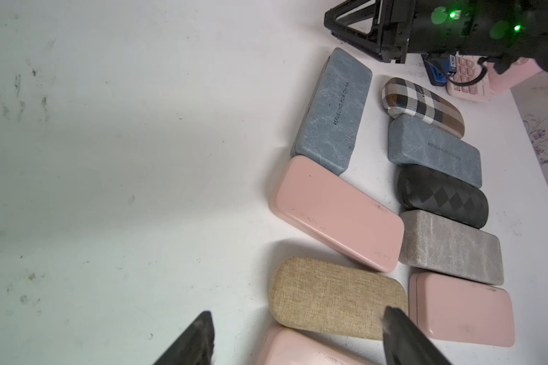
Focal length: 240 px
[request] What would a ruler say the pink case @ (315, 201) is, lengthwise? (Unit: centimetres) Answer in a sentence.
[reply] In the real world, the longest dimension of the pink case @ (315, 201) is about 16.3 cm.
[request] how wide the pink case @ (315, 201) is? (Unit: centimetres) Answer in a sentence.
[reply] Width-wise, the pink case @ (315, 201) comes in at 7.1 cm.
